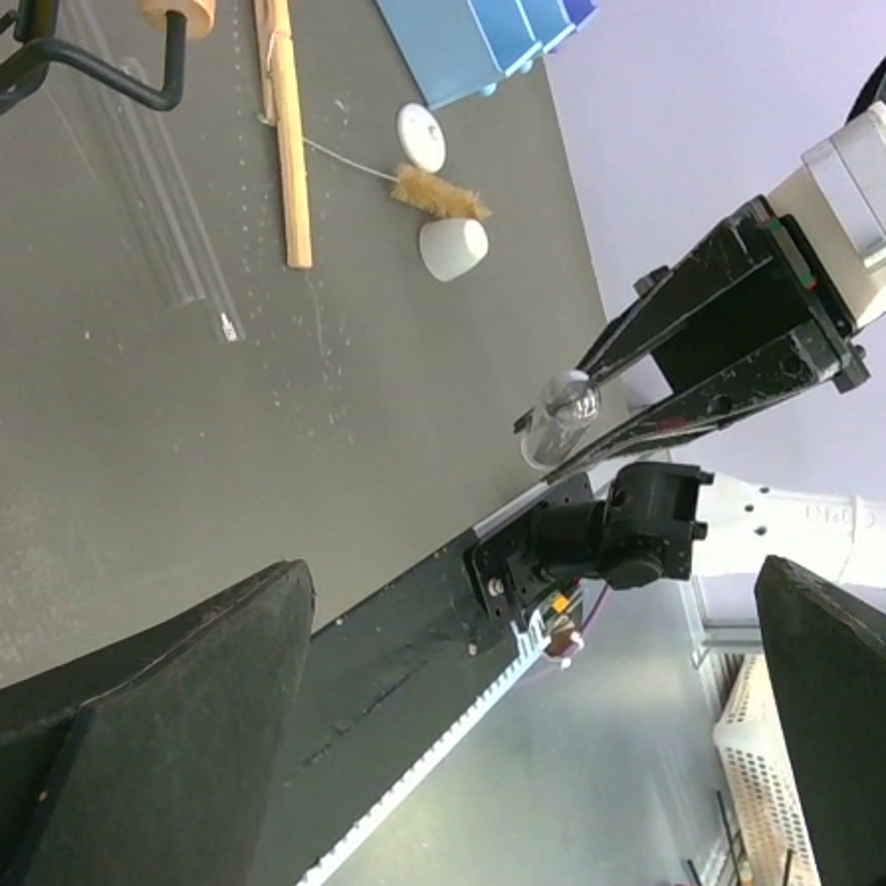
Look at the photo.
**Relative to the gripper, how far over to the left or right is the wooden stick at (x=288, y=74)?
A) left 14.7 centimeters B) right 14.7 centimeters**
A)

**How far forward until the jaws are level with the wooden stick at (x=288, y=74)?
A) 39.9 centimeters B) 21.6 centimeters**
A)

